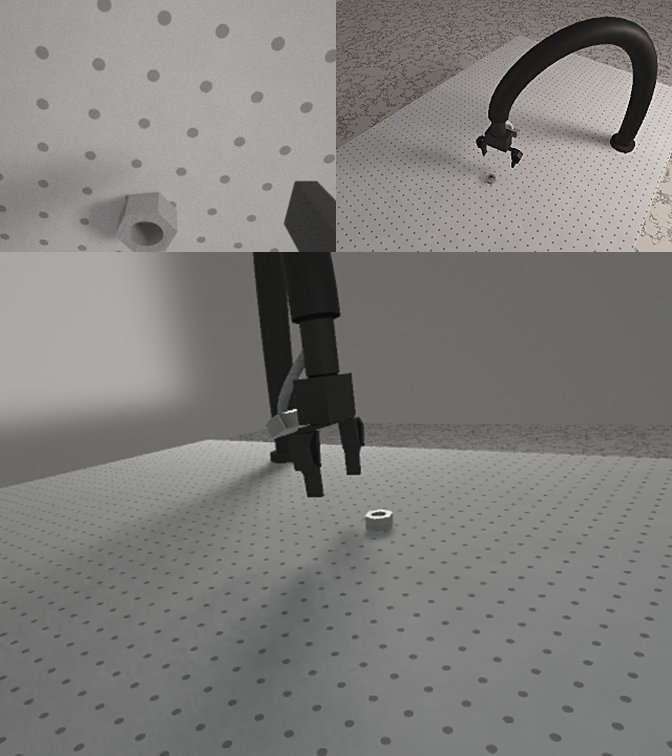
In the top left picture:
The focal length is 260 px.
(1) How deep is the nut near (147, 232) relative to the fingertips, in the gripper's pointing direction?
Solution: About 49 millimeters along the axis.
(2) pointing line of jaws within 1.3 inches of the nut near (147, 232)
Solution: Nope.
